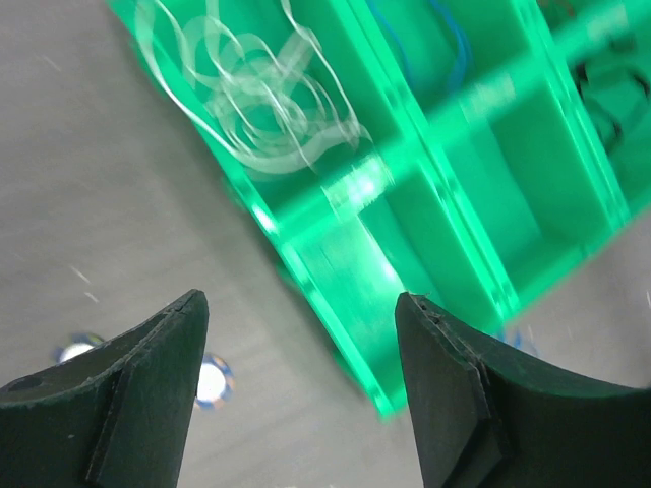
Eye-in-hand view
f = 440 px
Along where the gripper points, the separation between its tips and the small round chip at (216,385) is 5 centimeters.
The left/right gap between the gripper fingers and the small round chip at (216,385) measures 7 centimeters to the left.
